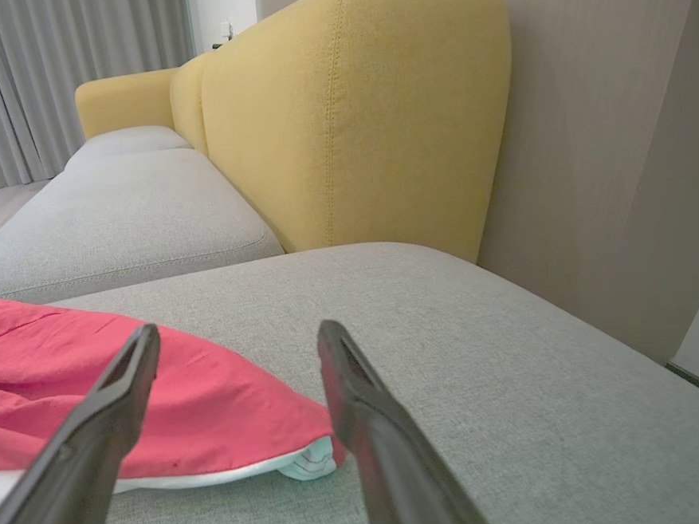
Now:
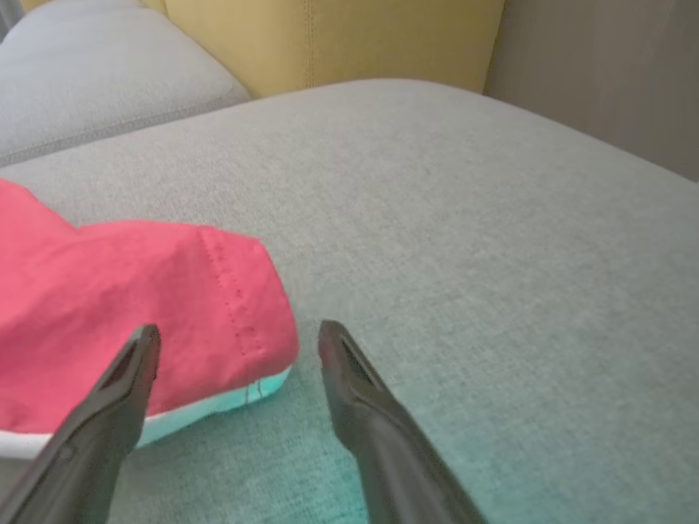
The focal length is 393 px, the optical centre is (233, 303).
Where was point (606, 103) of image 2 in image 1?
[588, 265]
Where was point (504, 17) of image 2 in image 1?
[494, 189]
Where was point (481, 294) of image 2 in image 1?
[461, 462]
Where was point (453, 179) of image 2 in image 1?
[444, 354]
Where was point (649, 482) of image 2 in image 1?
out of view
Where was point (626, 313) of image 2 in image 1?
[573, 486]
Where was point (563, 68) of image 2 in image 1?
[547, 234]
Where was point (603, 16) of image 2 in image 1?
[577, 197]
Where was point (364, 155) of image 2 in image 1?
[373, 325]
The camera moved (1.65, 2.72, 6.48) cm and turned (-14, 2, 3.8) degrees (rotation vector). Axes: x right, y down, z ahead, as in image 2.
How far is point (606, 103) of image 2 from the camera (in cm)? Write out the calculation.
In image 1: (588, 265)
Lens distortion: too large to triangulate
Estimated depth ≈ 44.7 cm
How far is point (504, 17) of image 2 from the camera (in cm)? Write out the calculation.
In image 1: (494, 189)
Lens distortion: too large to triangulate
Estimated depth ≈ 51.3 cm
